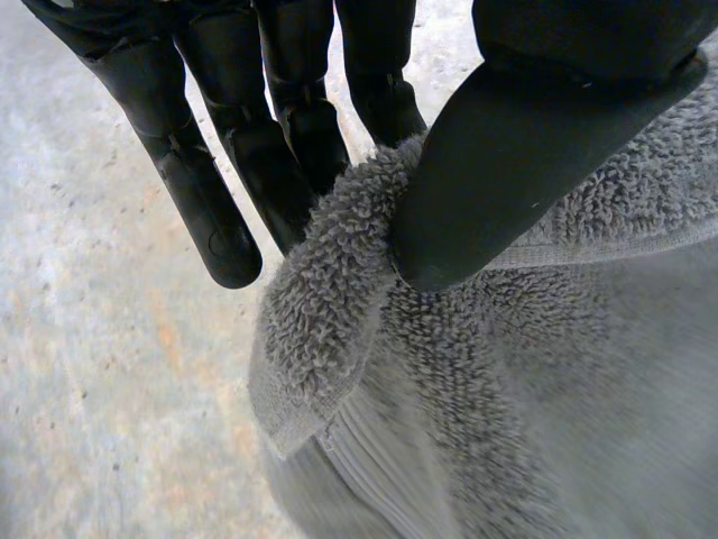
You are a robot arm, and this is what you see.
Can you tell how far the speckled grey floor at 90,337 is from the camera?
54 centimeters
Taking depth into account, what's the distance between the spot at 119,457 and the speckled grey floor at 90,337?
15 centimeters
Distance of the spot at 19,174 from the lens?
60 centimeters
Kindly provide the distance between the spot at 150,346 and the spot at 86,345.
8 centimeters
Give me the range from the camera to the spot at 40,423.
51 centimeters
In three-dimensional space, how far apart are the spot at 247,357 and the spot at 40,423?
24 centimeters
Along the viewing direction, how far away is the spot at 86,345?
54 centimeters
